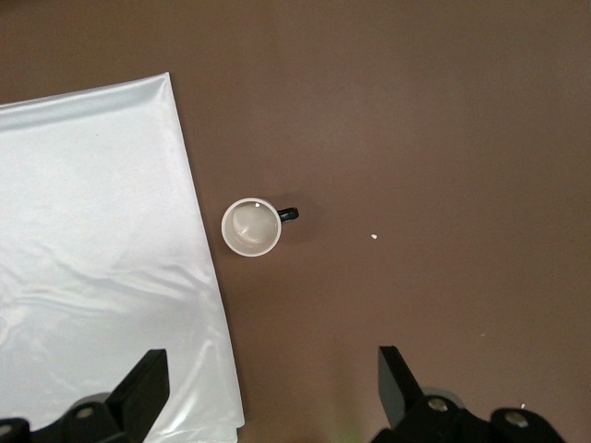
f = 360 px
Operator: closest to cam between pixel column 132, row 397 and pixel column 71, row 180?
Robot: Pixel column 132, row 397.
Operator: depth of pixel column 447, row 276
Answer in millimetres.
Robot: 681 millimeters.
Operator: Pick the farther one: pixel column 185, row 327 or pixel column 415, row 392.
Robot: Pixel column 185, row 327.
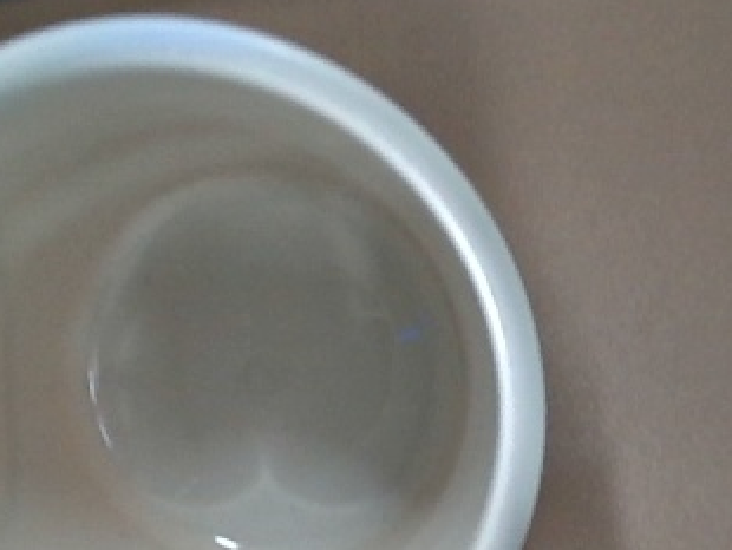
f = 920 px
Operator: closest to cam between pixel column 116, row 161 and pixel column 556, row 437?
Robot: Pixel column 116, row 161.
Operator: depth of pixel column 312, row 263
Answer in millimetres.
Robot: 197 millimeters.
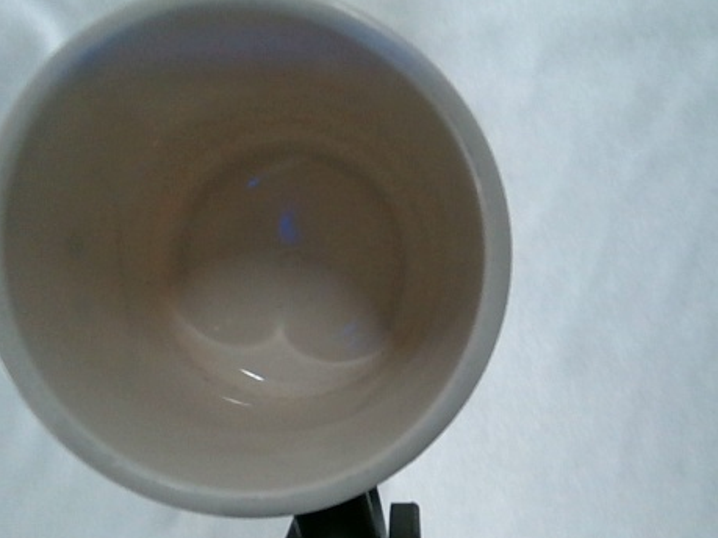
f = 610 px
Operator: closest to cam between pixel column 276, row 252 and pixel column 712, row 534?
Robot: Pixel column 276, row 252.
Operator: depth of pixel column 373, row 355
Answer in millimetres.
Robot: 197 millimeters.
